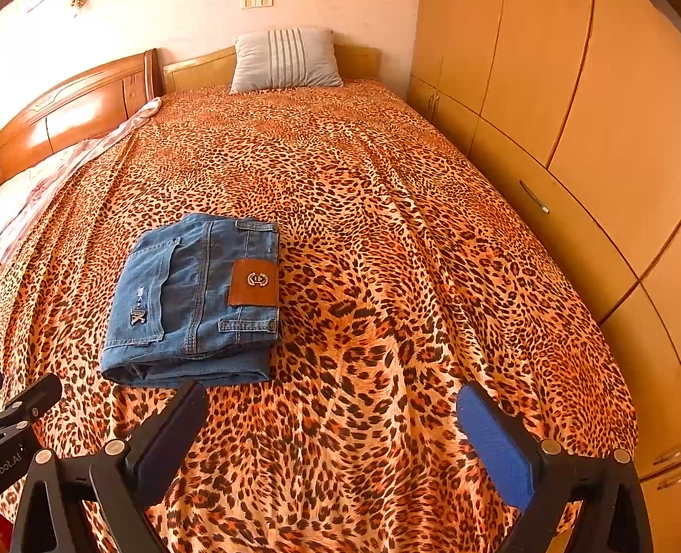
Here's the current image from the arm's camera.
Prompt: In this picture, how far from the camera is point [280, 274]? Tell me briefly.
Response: Around 14.5 inches.

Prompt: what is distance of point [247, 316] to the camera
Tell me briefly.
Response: Around 10.8 inches.

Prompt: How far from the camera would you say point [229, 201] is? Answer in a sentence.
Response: The camera is 18.5 inches from point [229, 201].

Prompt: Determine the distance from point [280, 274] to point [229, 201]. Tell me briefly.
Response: Close to 7.7 inches.

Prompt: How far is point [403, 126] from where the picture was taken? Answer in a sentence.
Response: It's 30.6 inches away.

